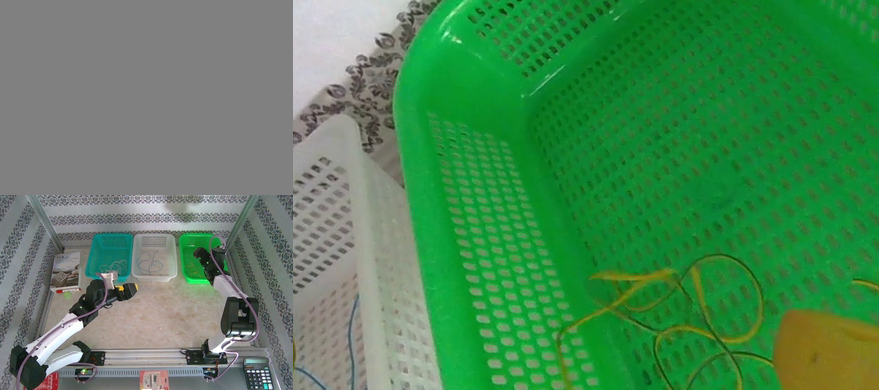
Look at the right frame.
> How far should you strafe to line up with the white basket seen at 364,258 (centimeters)? No need to be exact. Don't use digits.
Nine centimetres to the left
> Please say if the bright green basket seen at 426,134 is on the left or right of the tool.
Left
